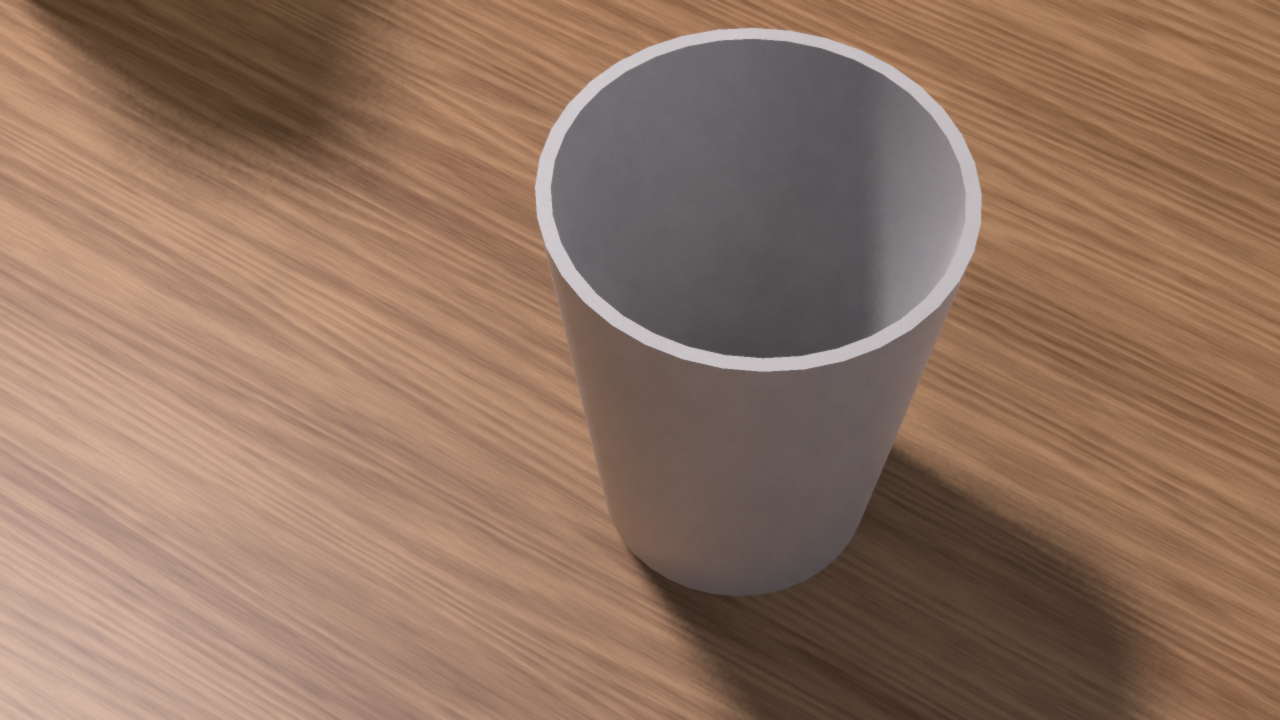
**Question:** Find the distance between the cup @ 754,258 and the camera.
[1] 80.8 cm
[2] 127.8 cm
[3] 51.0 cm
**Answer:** 3

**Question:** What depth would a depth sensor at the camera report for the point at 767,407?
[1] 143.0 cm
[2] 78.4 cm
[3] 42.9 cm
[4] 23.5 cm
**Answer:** 3

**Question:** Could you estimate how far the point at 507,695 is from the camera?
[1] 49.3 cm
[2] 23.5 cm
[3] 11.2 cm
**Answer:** 1

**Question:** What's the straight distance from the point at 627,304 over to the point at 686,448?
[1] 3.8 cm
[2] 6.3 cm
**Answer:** 2

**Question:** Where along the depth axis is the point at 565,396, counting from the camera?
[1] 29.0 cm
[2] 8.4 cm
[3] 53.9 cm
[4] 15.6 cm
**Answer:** 3

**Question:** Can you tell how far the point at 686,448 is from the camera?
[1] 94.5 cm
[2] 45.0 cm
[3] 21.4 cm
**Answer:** 2

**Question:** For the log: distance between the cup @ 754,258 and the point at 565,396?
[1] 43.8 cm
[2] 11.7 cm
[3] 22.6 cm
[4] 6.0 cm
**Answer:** 4

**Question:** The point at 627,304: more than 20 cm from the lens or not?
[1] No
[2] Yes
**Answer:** 2

